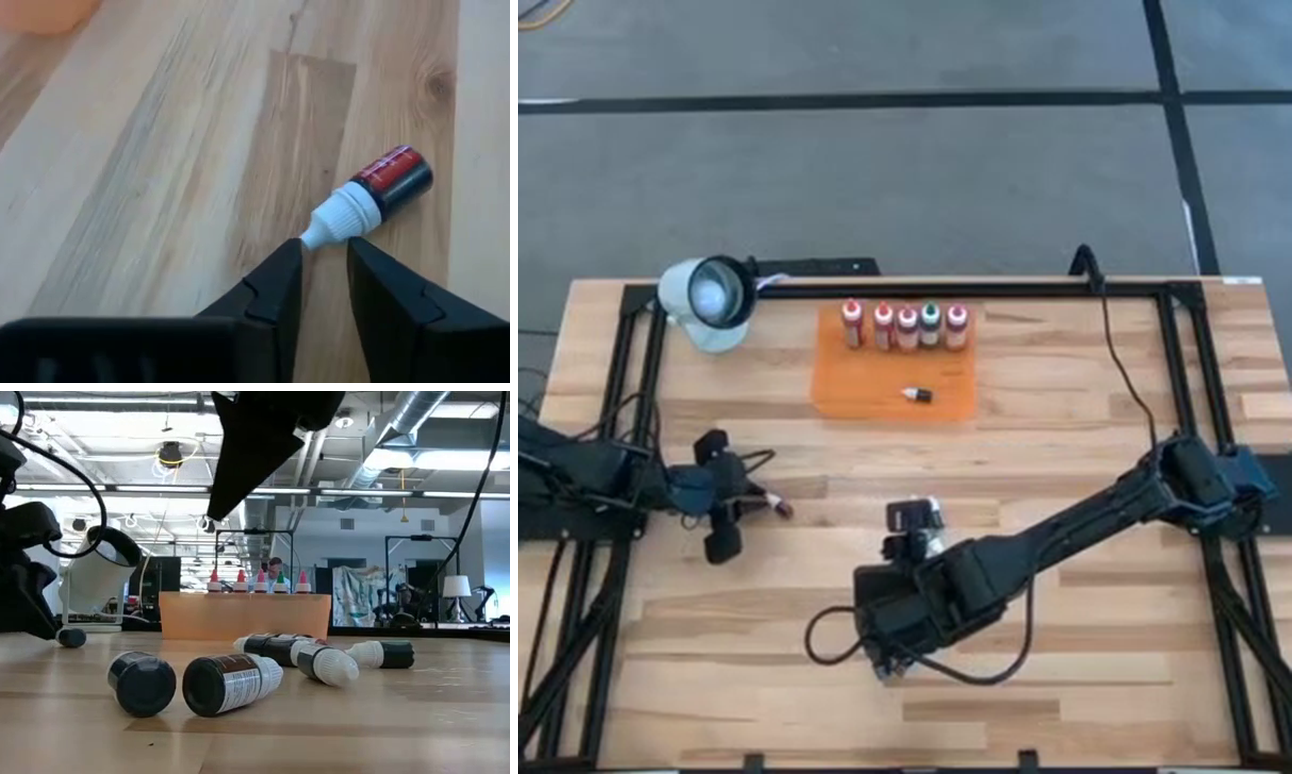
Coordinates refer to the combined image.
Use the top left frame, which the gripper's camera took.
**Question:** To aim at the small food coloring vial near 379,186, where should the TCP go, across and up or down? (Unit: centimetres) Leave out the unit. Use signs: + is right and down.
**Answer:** [1.7, -2.1]

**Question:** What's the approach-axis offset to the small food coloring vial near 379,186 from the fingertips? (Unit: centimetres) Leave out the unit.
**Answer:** 0.7

